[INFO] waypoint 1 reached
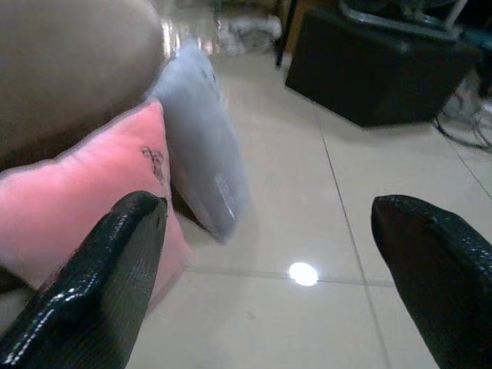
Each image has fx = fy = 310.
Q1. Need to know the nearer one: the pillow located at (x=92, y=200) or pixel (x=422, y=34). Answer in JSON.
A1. {"answer": "pillow located at (x=92, y=200)"}

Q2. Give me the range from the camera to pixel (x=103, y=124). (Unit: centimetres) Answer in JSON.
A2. {"answer_cm": 48.5}

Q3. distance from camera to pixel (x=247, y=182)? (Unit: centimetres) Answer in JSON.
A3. {"answer_cm": 84.2}

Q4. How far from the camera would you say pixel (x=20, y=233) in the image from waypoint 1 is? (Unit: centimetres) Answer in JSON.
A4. {"answer_cm": 32.1}

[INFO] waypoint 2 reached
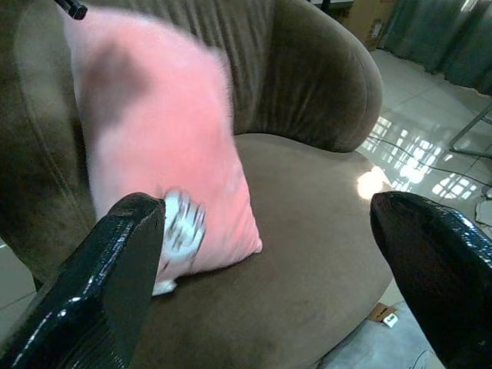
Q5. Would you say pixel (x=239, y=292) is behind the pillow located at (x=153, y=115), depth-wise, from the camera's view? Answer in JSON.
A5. {"answer": true}

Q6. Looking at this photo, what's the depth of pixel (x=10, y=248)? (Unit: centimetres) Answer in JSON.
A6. {"answer_cm": 36.7}

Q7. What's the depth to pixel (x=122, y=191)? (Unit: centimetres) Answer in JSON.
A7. {"answer_cm": 34.9}

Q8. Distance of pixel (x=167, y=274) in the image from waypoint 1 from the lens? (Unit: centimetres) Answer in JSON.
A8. {"answer_cm": 60.6}

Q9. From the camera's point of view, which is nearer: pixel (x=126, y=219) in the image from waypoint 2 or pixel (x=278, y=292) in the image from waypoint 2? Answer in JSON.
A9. {"answer": "pixel (x=126, y=219) in the image from waypoint 2"}

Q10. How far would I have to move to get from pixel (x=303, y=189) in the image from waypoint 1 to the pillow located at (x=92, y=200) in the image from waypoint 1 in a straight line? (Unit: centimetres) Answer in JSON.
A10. {"answer_cm": 60.0}

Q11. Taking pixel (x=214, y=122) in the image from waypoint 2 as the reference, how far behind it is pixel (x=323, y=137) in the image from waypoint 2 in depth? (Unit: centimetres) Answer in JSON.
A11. {"answer_cm": 35.9}

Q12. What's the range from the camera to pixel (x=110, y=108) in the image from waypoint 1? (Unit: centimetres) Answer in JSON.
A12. {"answer_cm": 48.4}

